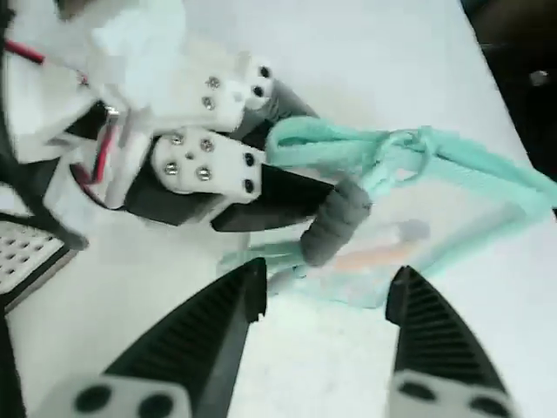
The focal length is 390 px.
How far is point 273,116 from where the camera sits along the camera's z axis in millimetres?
158

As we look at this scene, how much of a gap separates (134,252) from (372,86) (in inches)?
11.50

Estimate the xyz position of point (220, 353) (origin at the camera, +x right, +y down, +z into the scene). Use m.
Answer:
(-0.015, 0.033, 0.090)

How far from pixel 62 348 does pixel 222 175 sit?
238 millimetres

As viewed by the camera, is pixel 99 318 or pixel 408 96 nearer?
pixel 99 318

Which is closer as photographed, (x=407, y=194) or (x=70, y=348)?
(x=70, y=348)

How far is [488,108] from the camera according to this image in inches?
18.40

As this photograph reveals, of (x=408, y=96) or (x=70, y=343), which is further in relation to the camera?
(x=408, y=96)

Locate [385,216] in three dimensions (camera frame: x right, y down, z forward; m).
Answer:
(0.097, 0.007, 0.391)

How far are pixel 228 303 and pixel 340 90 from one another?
0.343 metres

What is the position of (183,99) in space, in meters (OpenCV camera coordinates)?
(-0.030, -0.032, 0.114)

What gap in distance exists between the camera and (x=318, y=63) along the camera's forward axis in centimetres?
40.7

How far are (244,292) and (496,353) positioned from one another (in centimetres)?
38.0

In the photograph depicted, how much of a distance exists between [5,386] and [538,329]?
1.579ft

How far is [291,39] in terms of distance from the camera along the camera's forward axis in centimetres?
40.2

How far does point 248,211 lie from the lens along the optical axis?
0.137m

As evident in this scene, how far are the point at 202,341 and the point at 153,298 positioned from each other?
9.11 inches

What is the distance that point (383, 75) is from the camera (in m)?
0.431

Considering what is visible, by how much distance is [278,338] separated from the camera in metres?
0.330

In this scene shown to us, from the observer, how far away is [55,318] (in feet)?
0.924

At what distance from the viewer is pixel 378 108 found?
16.47 inches
